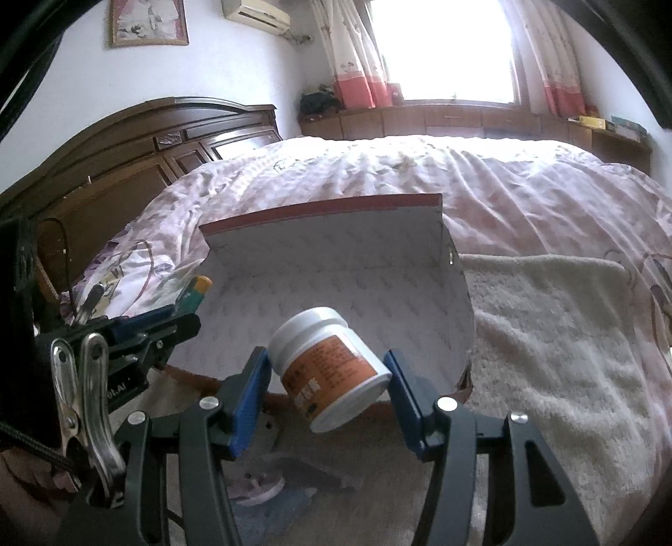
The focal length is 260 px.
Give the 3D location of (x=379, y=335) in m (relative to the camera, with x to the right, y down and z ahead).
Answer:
(0.047, 0.042, 0.218)

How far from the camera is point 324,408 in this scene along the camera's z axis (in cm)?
8.3

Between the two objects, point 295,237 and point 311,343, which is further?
point 295,237

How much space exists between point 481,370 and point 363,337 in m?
0.107

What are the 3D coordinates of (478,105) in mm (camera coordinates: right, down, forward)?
(1300, -1550, 1484)

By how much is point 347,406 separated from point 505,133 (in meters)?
2.476

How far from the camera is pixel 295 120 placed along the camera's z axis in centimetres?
200.8

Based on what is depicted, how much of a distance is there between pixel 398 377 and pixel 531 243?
0.283 m

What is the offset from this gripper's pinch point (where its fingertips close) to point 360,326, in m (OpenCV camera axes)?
(0.030, -0.001, 0.100)

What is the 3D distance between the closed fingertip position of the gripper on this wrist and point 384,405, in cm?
5.0

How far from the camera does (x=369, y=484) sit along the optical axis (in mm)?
134

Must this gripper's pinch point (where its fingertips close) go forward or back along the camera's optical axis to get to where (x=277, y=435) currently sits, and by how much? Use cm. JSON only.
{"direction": "forward", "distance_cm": 4.7}

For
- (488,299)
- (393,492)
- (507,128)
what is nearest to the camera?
(393,492)

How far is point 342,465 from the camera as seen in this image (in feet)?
0.490

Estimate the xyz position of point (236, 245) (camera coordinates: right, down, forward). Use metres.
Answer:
(-0.106, -0.051, 0.294)

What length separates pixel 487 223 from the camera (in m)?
0.288

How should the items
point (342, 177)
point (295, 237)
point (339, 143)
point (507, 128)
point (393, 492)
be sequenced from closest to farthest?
point (393, 492) < point (295, 237) < point (342, 177) < point (339, 143) < point (507, 128)

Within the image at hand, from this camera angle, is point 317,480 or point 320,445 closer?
point 317,480

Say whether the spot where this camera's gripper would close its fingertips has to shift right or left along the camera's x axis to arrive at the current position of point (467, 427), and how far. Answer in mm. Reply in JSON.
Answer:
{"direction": "right", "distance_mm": 40}

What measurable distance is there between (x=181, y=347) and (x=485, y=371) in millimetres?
302

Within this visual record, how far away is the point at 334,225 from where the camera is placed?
0.248 meters

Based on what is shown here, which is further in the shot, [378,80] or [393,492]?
[378,80]

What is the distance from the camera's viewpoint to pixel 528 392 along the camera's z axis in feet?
0.458

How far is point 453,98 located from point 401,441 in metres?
2.857

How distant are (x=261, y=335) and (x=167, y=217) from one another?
50.0 cm

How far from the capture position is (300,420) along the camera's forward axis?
0.181 metres

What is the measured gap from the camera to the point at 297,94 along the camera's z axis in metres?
2.011
